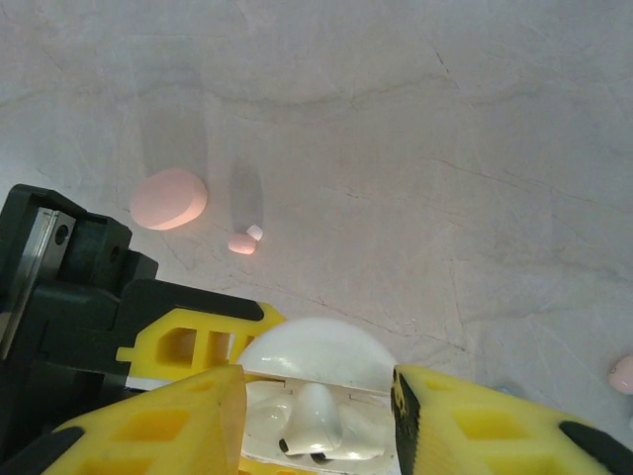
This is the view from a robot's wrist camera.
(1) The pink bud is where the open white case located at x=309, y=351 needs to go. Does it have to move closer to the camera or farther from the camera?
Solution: farther
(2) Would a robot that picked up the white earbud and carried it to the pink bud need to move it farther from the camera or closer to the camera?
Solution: farther
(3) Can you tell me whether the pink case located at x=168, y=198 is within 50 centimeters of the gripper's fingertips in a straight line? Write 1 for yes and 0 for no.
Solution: 1
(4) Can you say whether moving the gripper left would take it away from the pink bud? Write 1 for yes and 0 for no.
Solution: 0
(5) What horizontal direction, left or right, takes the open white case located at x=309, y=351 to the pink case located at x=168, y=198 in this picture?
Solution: left
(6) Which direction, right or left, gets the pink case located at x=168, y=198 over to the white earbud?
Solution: right
